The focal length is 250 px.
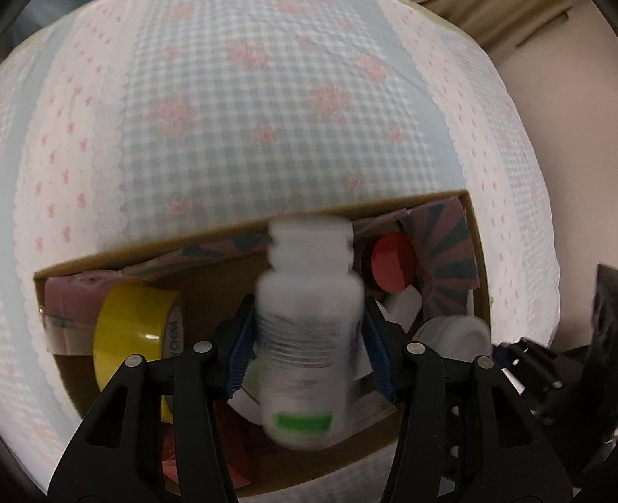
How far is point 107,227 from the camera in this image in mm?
148

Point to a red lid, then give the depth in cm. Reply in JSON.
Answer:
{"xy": [392, 261], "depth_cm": 18.7}

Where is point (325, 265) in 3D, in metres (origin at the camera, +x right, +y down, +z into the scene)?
(0.006, 0.005, 0.090)

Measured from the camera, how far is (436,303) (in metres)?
0.212

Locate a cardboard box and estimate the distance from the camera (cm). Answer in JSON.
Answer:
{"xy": [475, 251], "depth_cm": 15.8}

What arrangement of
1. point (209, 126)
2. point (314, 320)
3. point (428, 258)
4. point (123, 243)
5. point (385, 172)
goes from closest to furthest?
point (314, 320) → point (123, 243) → point (209, 126) → point (428, 258) → point (385, 172)

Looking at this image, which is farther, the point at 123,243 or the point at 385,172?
the point at 385,172

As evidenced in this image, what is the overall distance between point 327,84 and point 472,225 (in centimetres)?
20.9

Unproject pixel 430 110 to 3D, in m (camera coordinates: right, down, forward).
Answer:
(0.180, -0.207, 0.285)

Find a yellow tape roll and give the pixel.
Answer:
(131, 330)

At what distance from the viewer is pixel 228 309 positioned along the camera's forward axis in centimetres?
17.7

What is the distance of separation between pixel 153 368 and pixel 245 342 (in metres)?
0.039

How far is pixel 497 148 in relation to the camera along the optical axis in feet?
1.165

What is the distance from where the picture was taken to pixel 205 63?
0.182 meters

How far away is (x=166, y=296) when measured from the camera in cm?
12.9

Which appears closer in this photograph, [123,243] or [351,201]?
[123,243]

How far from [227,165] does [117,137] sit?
0.114 m

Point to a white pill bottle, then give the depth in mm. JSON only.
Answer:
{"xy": [310, 326], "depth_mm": 86}

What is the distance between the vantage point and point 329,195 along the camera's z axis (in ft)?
0.712

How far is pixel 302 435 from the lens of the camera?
90 millimetres

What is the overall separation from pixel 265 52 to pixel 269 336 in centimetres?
28.2
